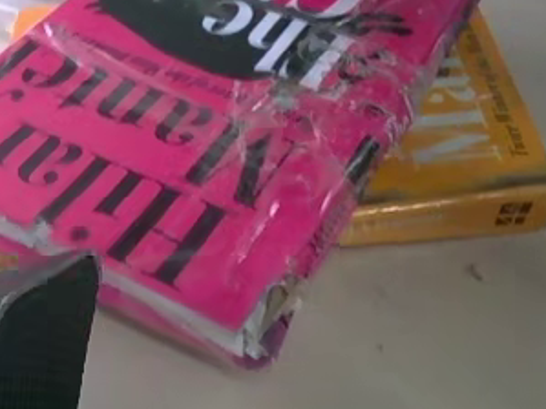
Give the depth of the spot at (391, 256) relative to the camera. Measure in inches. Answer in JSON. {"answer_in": 11}
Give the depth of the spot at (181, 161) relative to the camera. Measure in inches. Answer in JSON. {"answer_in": 10}
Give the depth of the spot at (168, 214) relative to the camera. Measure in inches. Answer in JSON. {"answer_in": 9}
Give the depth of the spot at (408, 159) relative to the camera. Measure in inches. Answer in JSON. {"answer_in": 11}
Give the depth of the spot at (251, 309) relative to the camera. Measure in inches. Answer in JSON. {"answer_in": 8}
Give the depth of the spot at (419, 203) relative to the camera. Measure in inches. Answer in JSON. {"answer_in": 11}
